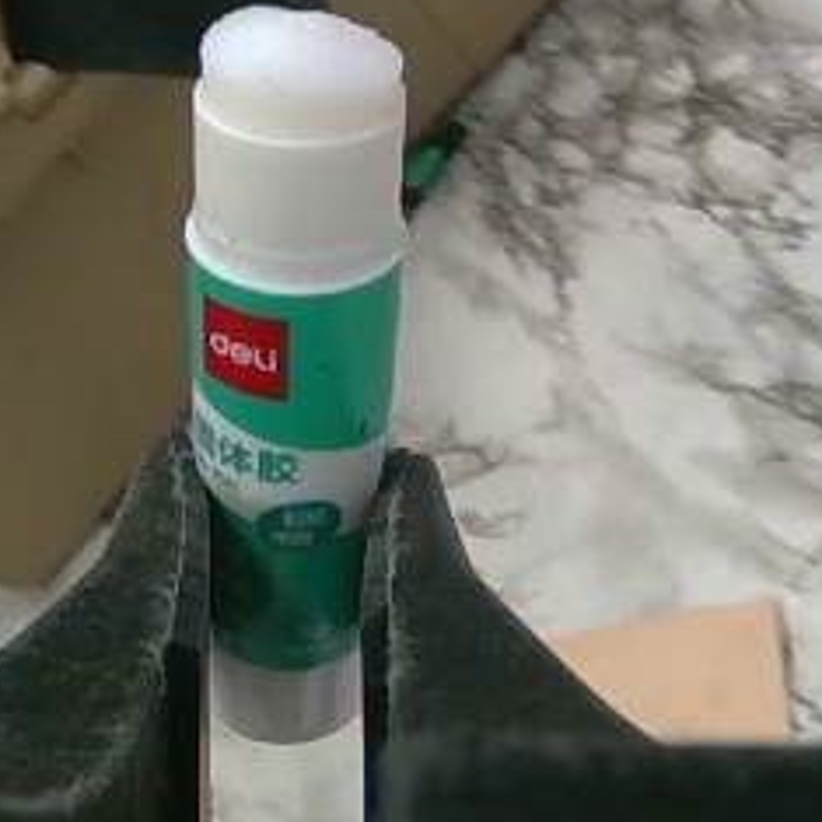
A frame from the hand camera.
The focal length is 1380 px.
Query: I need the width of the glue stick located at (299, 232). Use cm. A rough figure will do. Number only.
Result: 2
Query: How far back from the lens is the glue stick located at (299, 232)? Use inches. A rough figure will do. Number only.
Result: 4
